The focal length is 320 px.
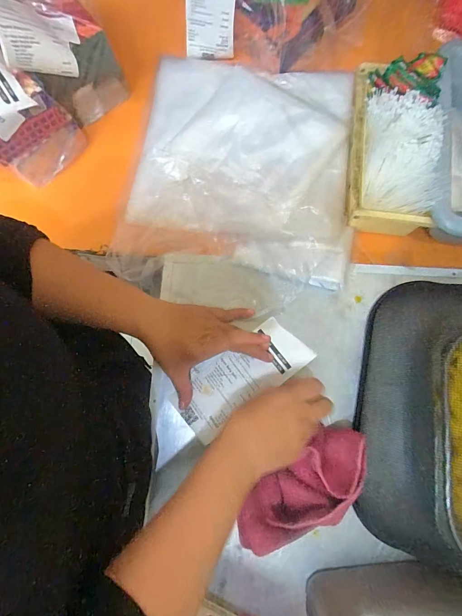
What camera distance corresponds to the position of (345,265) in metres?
0.430

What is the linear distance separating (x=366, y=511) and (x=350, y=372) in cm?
17.1

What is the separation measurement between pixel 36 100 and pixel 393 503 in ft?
2.188

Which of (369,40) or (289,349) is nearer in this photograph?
(289,349)

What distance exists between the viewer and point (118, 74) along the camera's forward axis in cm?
48.0

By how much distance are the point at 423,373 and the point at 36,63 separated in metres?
0.604

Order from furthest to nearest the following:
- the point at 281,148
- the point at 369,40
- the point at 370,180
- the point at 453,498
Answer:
1. the point at 369,40
2. the point at 281,148
3. the point at 370,180
4. the point at 453,498

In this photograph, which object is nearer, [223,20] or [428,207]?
[428,207]

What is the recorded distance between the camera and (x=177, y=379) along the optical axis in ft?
1.343

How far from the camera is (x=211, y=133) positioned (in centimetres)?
48.1

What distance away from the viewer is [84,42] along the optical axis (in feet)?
1.383

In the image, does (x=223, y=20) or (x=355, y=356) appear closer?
(x=355, y=356)

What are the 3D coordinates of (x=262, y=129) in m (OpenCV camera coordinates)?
(0.047, -0.268, 0.476)

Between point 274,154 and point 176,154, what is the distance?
0.147 meters

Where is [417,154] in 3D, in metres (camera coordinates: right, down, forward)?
(0.234, -0.193, 0.398)

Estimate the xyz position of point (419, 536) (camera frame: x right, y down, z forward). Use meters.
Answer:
(0.214, 0.259, 0.359)

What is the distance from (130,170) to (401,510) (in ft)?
1.918

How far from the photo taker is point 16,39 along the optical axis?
14.58 inches

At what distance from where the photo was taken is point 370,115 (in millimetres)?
411

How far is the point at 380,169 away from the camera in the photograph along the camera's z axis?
0.414m

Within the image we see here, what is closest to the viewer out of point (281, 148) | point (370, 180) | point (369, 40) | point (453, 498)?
point (453, 498)

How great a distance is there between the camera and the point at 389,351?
1.345 feet

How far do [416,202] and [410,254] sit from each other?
0.312 feet
